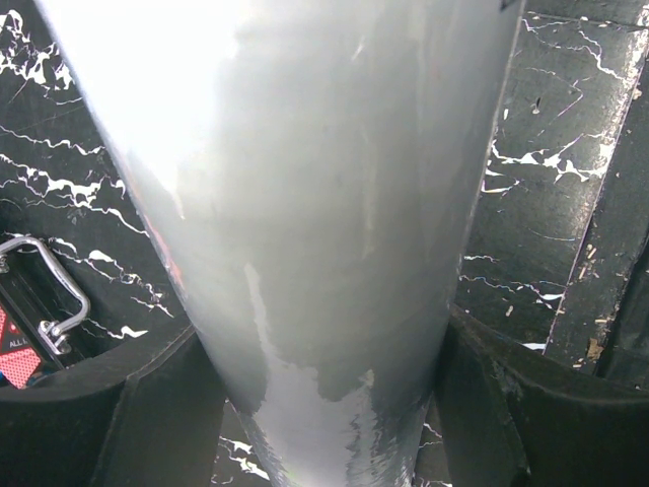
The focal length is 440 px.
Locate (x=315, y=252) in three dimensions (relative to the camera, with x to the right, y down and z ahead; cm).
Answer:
(-0.1, 0.1, 6.1)

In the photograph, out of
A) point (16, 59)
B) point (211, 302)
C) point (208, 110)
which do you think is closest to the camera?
point (208, 110)

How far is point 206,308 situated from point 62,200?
393 mm

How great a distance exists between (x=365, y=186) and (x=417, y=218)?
0.011 metres

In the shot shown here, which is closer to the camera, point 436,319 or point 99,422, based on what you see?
point 99,422

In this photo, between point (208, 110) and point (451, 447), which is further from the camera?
point (451, 447)

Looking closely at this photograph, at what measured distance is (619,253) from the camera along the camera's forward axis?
25.8 centimetres

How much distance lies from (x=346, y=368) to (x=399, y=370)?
0.049ft

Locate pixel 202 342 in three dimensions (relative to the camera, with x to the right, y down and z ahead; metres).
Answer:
(-0.028, 0.023, 0.102)

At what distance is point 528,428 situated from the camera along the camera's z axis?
0.225 ft

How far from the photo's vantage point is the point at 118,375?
7.7cm

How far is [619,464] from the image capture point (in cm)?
5.1

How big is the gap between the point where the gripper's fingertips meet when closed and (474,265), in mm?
165

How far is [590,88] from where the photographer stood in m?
0.251

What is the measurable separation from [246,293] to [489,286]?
9.61 inches

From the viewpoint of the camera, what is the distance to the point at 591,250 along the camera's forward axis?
0.262 metres

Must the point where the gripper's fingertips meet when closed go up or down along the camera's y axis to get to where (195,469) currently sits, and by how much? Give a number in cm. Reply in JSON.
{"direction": "down", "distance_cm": 3.6}

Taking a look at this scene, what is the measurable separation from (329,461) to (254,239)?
0.075 metres

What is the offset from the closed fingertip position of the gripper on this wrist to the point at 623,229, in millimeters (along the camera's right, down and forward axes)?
(176, -27, 106)

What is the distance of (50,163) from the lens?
1.330ft

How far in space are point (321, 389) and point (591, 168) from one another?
0.798 feet

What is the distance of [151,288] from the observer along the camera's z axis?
14.91 inches

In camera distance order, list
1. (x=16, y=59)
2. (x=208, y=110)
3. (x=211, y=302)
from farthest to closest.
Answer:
1. (x=16, y=59)
2. (x=211, y=302)
3. (x=208, y=110)

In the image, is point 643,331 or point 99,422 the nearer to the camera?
point 99,422

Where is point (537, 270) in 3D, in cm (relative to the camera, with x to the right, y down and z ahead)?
(13.4, 1.7, 27.0)

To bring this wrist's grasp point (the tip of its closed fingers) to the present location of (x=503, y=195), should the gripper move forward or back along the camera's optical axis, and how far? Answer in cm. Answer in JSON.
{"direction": "forward", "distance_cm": 12.4}

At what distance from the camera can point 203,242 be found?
0.065 meters
